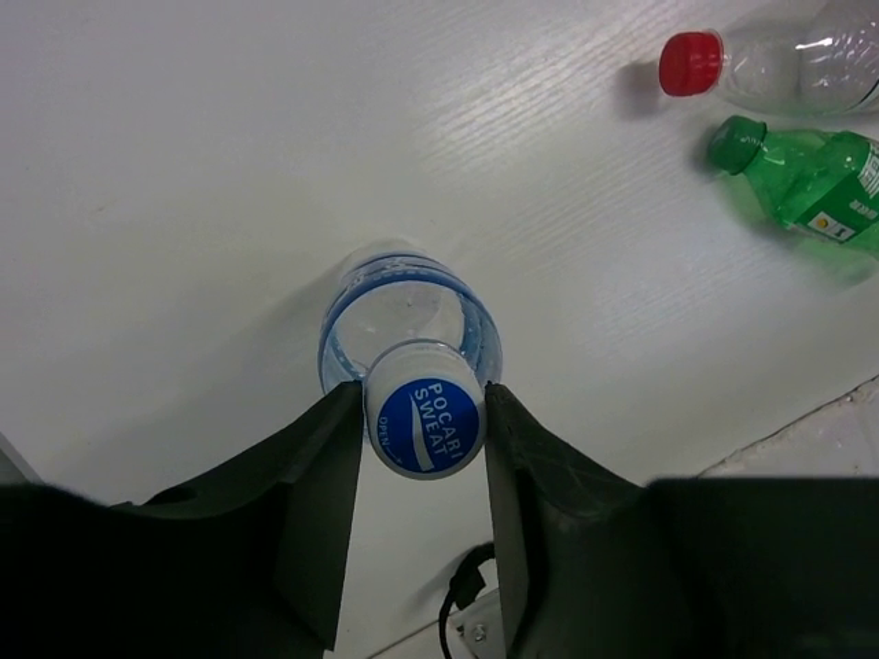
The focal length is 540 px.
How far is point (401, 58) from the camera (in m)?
0.299
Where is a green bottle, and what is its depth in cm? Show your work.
Position in the image: (813, 179)
Edges: (785, 227), (814, 131)
Size in the image = sqrt((814 - 785)**2 + (227 - 131)**2) = 100 px
Actual size ~ 5.6 cm
Depth = focal length * actual size / size in the image = 540 * 5.6 / 100 = 30.2 cm
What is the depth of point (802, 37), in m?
0.308
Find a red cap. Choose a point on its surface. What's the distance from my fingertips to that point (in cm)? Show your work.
Where the fingertips would meet: at (420, 397), depth ~ 14.9 cm
Red cap: at (691, 62), depth ~ 27.7 cm
Ahead = object depth - fingertip depth = 27.7 - 14.9 = 12.8 cm
Right of the fingertips ~ 13.5 cm
Down from the fingertips ~ -15.8 cm
Total distance = sqrt(ahead**2 + right**2 + down**2) = sqrt(12.8**2 + 13.5**2 + (-15.8)**2) = 24.4 cm
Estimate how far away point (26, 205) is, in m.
0.293
